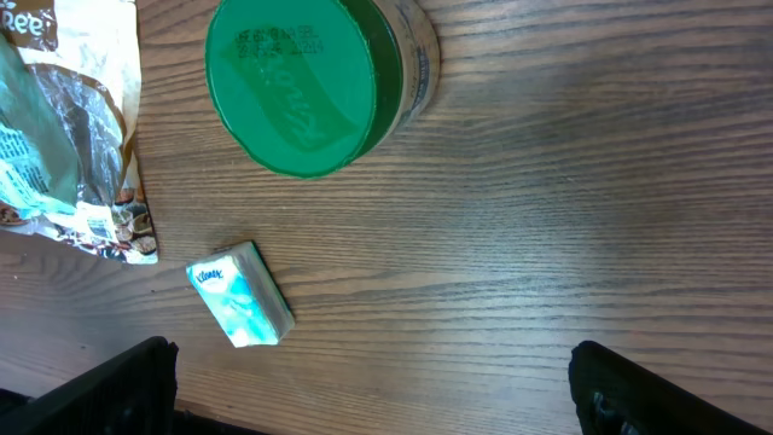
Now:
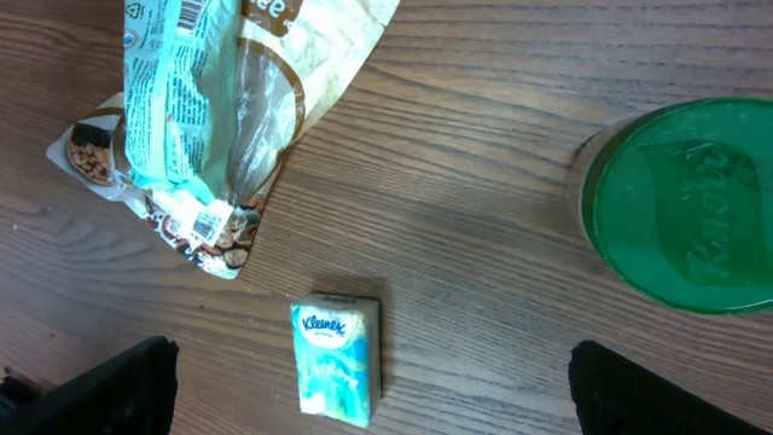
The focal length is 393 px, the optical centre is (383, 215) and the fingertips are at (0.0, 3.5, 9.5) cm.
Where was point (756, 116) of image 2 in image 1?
out of view
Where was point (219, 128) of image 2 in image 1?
[48, 149]
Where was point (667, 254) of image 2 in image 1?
[281, 134]
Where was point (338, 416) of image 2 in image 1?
[259, 342]
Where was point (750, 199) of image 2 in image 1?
[302, 65]
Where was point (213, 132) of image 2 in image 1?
[42, 155]
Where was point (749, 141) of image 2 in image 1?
[272, 16]
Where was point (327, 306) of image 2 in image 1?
[209, 259]
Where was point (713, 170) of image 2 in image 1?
[268, 51]
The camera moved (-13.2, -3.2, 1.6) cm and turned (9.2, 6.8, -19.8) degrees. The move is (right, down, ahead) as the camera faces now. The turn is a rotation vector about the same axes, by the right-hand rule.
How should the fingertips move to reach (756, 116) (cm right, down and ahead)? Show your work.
Same point in image 1: out of view, so can't triangulate
Depth ≈ 10.8 cm
Right of the camera ≈ 10.4 cm
Down from the camera ≈ -2.8 cm
Offset = (right, down, depth) - fingertips = (10.4, -2.8, 10.8) - (0.0, 3.5, 9.5) = (10.4, -6.3, 1.3) cm
Between the fingers? no
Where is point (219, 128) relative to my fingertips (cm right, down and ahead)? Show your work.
Same point in image 1: (48, 149)
Lens distortion: small
With the camera's turn undone = (48, 149) rotated by (-9.2, -6.8, 19.8) degrees = (11, 83)
Disparity in x = 11 - 219 = -208 px
Pixels from centre = 11 - 383 = -372 px
Depth = (focal length * move right - pixels from centre * move ahead) / disparity = (393 * (-13.2) - (-372) * 1.6) / (-208) = (-5187.6 - (-595.2)) / (-208) = -4592.4 / (-208) = 22.1 cm
Right of the camera = (x - centre x) * depth / focal length = (219 - 383) * 22.1 / 393 = -9.2 cm
Down from the camera = (y - centre y) * depth / focal length = (128 - 215) * 22.1 / 393 = -4.9 cm
Offset = (right, down, depth) - fingertips = (-9.2, -4.9, 22.1) - (0.0, 3.5, 9.5) = (-9.2, -8.4, 12.6) cm
Between the fingers? no
